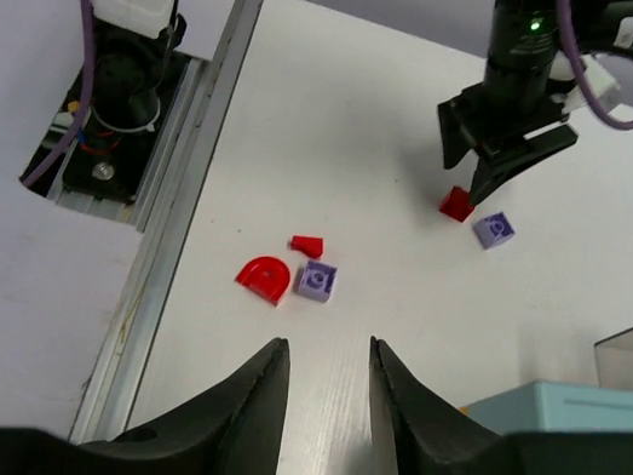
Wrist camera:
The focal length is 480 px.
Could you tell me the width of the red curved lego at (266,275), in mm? I'd put it at 46 millimetres.
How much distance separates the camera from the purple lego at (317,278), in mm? 478 millimetres.
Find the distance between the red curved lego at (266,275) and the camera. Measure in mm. Close to 464 millimetres.
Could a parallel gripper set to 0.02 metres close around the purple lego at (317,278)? no
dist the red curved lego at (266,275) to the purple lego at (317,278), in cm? Straight line: 5.1 centimetres.
